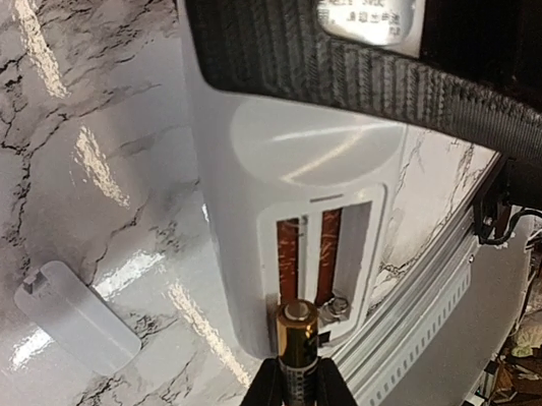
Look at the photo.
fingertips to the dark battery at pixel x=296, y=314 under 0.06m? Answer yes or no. Yes.
